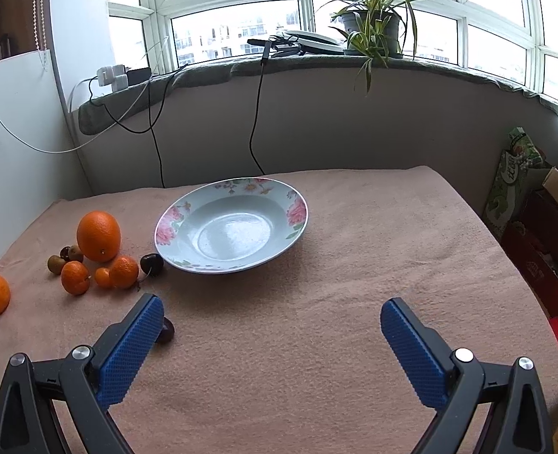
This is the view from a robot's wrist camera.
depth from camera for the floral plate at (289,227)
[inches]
11.2in or so.
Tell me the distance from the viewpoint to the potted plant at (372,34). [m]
Looks like 0.338m.
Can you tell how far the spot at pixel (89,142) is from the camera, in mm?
Looks like 521mm.
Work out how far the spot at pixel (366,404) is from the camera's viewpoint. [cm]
It's 14.6cm away.
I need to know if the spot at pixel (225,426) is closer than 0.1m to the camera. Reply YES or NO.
NO
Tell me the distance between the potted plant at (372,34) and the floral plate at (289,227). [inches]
Approximately 14.3in.
